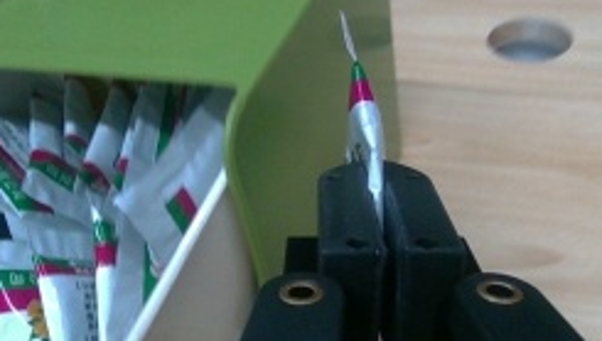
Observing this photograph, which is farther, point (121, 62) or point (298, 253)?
point (121, 62)

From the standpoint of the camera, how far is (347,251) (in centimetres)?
7.9

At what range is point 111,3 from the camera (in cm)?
18.1

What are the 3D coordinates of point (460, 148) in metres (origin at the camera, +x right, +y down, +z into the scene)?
(0.084, -0.011, 0.279)

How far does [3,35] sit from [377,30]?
131mm

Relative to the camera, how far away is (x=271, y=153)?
0.138m

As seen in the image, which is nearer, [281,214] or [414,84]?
[281,214]

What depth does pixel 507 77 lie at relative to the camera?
1.027 ft

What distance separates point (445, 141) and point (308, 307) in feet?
0.758

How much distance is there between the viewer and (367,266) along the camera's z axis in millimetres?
79

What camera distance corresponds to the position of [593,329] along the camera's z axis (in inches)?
7.71

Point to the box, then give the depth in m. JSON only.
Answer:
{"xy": [168, 3], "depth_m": 0.170}

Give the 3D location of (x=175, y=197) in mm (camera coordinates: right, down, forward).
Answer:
(-34, 7, 146)

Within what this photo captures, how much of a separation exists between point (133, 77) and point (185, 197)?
3.4cm

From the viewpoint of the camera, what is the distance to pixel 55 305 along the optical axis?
0.152 meters

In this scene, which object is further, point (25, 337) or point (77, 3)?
point (77, 3)

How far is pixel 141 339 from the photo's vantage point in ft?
0.344

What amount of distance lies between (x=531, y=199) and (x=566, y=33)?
0.483ft
